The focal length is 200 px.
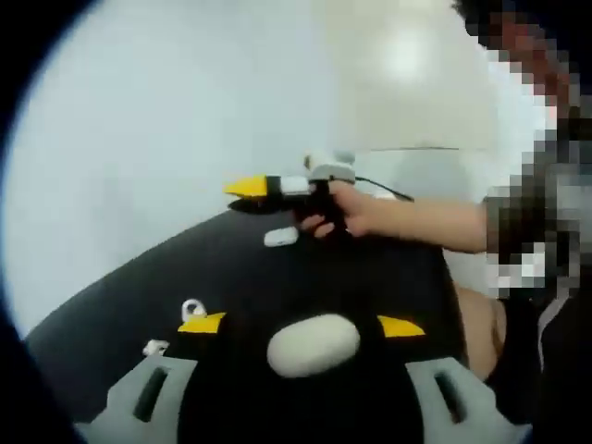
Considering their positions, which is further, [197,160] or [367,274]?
[197,160]

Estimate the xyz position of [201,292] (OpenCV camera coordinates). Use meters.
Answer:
(-0.133, 0.087, 0.225)

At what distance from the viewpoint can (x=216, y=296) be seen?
21.4cm

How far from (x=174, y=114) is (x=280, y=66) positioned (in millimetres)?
428

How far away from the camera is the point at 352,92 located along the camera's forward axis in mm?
520

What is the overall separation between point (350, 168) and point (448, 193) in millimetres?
500

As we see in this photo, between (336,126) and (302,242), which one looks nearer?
(302,242)

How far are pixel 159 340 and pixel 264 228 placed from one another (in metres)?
0.347

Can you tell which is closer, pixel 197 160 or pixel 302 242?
pixel 302 242

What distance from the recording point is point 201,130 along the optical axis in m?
0.618

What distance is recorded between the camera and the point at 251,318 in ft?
0.565

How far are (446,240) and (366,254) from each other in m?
0.115

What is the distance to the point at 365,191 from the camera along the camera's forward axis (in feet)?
2.101

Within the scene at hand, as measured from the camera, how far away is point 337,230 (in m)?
0.283

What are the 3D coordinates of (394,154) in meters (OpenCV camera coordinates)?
(0.303, -0.237, 0.559)

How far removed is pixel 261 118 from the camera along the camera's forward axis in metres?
0.666

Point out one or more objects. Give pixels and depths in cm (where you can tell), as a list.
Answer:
- beige board [416, 82]: 42.2 cm
- white tabletop [139, 139]
- black mat [370, 278]: 20.4 cm
- white oval charging case [314, 344]

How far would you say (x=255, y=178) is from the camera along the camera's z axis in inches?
8.84
